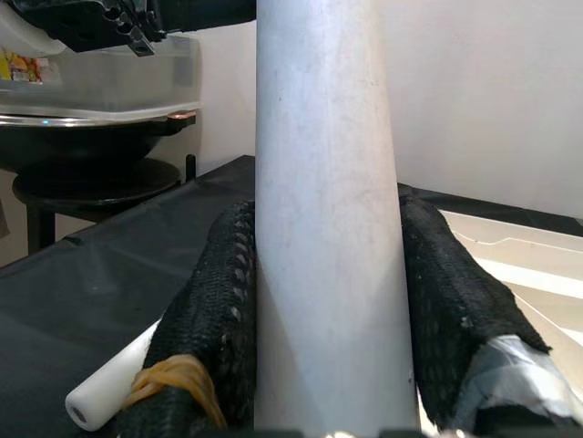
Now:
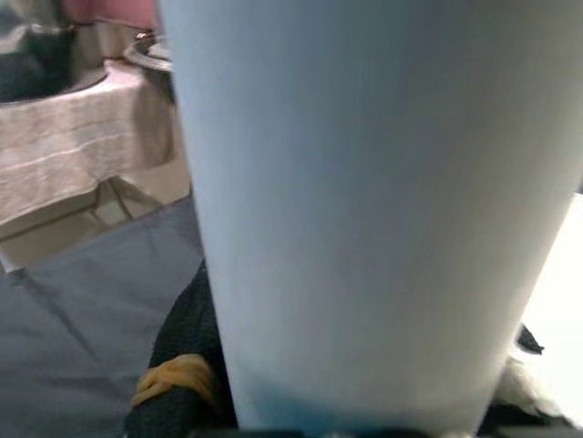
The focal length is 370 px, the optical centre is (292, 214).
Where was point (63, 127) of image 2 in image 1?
out of view
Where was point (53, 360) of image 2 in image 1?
out of view
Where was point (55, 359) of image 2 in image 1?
out of view
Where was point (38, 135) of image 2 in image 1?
out of view
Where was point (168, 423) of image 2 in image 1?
on the gripper
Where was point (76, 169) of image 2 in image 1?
out of view
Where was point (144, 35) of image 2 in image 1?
out of view
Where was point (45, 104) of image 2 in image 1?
out of view
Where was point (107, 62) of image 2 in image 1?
out of view
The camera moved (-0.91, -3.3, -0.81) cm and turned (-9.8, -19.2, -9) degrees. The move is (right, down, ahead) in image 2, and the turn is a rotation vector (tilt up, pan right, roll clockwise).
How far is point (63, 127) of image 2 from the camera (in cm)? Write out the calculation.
Match in image 1: out of view, so can't triangulate
Depth by eye ≈ 59.2 cm
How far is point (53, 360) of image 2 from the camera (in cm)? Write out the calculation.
Match in image 1: out of view, so can't triangulate
Depth by eye ≈ 23.7 cm
